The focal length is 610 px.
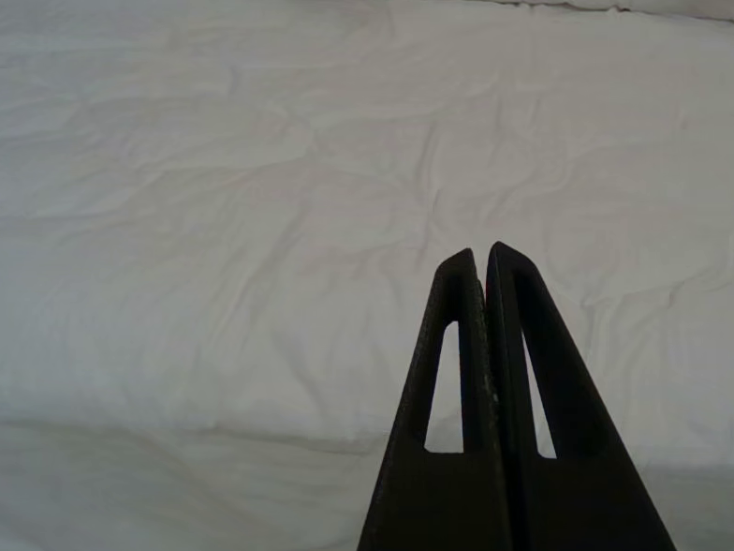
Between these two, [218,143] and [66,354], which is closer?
[66,354]

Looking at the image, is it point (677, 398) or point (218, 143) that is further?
point (218, 143)

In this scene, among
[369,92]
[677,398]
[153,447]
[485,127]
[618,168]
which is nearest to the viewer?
[677,398]

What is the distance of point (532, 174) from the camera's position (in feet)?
2.181

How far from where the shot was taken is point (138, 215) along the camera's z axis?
0.598 m

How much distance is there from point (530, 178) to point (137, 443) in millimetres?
461

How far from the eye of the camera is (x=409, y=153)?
2.292 ft

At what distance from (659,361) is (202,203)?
0.440m

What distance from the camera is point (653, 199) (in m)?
0.629

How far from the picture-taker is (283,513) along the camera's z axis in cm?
49.2

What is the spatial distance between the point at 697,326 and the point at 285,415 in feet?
1.115

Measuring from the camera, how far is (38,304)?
51.1 centimetres

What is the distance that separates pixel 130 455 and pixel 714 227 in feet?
1.891

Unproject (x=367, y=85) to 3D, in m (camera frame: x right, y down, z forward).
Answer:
(0.002, -0.260, 0.844)

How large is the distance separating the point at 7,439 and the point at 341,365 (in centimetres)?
26.5

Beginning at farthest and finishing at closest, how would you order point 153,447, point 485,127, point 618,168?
1. point 485,127
2. point 618,168
3. point 153,447

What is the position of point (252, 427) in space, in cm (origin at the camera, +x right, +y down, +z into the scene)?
(-8.3, 11.2, 45.2)

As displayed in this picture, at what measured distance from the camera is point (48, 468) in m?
0.501

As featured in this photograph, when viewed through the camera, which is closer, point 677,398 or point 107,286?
point 677,398

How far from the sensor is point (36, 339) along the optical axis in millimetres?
489

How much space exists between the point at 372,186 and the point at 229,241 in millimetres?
161

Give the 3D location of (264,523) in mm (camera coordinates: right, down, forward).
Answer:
(-83, 203, 501)

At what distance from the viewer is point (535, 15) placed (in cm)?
108.9
